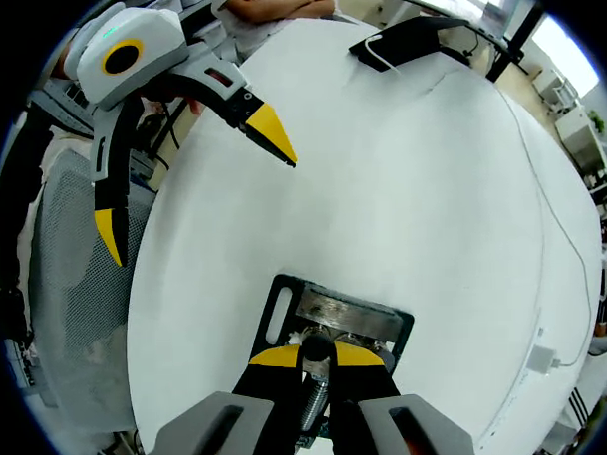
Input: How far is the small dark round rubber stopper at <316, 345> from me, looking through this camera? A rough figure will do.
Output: About 11 cm
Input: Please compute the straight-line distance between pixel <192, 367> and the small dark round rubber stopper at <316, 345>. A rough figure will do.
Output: About 17 cm
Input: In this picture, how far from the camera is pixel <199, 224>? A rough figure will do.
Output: About 21 cm
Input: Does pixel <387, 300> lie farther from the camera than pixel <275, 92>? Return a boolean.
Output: False
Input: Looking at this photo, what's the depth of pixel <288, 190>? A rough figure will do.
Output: About 20 cm
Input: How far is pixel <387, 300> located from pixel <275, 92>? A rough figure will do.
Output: About 28 cm
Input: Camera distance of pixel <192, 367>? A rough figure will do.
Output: About 17 cm
